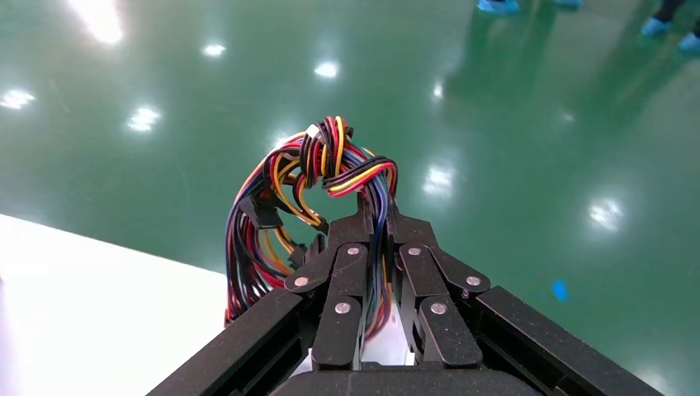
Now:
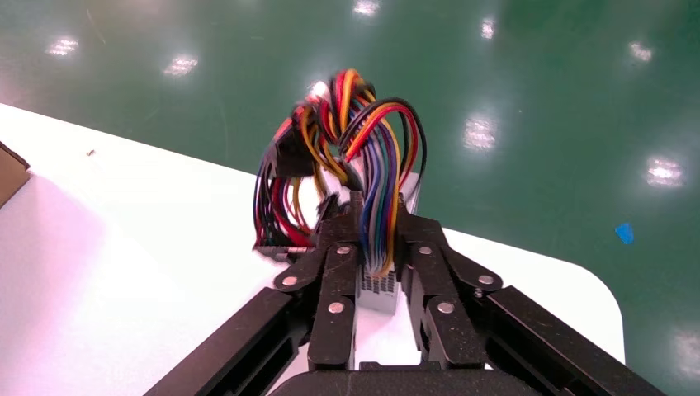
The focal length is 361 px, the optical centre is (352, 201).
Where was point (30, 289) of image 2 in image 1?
out of view
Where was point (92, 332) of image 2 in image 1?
out of view
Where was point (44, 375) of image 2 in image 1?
out of view
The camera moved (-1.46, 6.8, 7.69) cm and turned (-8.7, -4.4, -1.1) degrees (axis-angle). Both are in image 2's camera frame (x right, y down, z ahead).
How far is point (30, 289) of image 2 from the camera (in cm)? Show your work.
Match in image 1: out of view, so can't triangulate
Depth by eye ≈ 36.2 cm
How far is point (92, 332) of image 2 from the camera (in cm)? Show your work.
Match in image 1: out of view, so can't triangulate
Depth by eye ≈ 34.3 cm
